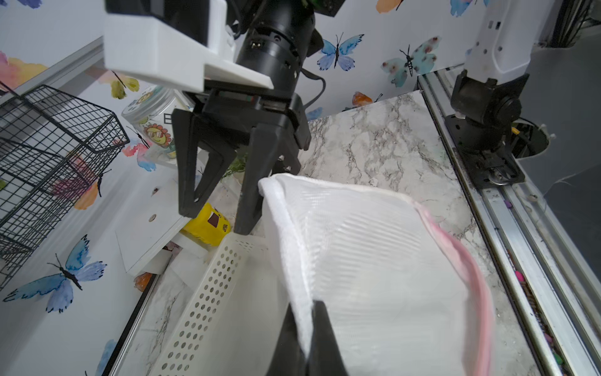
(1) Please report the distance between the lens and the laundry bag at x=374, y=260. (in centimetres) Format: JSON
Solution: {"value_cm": 11.8}
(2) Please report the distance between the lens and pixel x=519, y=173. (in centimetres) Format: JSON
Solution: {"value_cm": 36.4}
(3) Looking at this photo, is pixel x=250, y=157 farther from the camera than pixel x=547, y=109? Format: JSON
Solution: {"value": false}
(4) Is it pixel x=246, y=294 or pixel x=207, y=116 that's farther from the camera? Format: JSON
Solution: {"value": "pixel x=246, y=294"}
